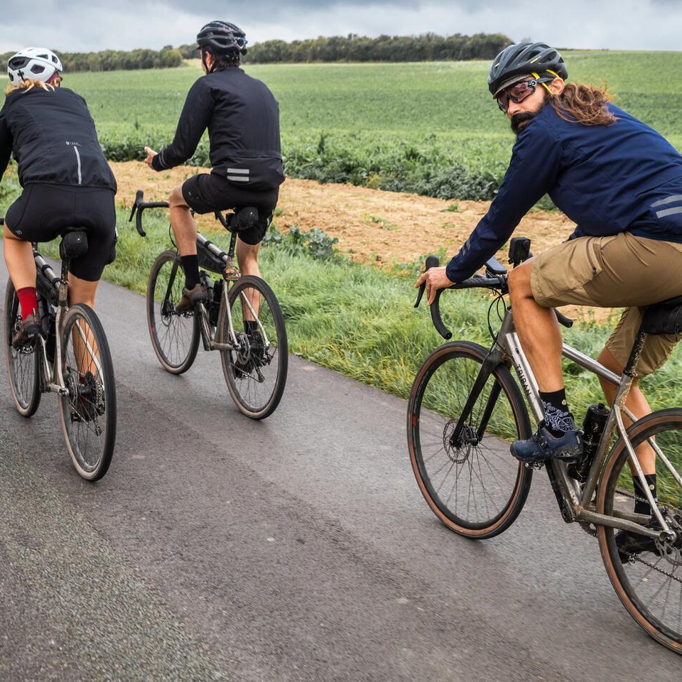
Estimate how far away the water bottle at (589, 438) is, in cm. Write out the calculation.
Edges: (601, 403), (576, 480)
Real span ≈ 29.8 cm
Apparent span = sqrt((601 - 576)^2 + (480 - 403)^2) = 81 px
Focal length ≈ 860 px
Depth = focal length * real span / apparent span = 860 * 29.8 / 81 = 316.4 cm
